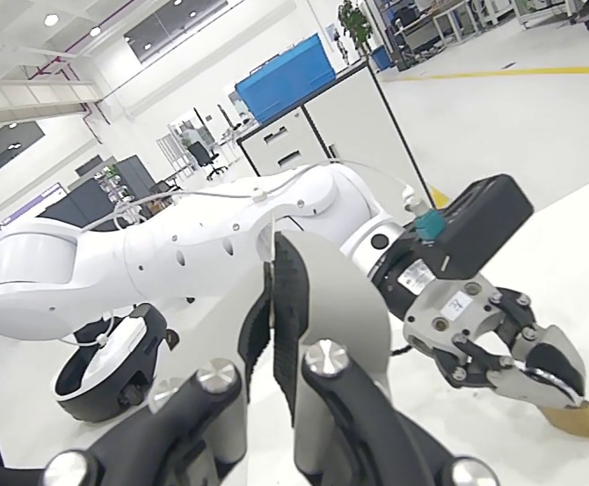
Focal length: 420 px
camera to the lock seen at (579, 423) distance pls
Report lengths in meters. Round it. Around 0.3 metres.
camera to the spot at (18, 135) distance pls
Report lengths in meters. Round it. Around 5.9 metres.
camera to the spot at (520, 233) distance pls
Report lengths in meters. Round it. Around 0.5 metres.
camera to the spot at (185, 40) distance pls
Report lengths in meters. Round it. Around 6.3 metres.
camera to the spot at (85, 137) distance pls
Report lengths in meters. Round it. Around 6.2 metres.
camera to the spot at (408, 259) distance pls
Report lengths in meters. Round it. Around 0.3 metres.
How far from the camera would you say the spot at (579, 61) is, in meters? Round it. Around 3.3 metres.
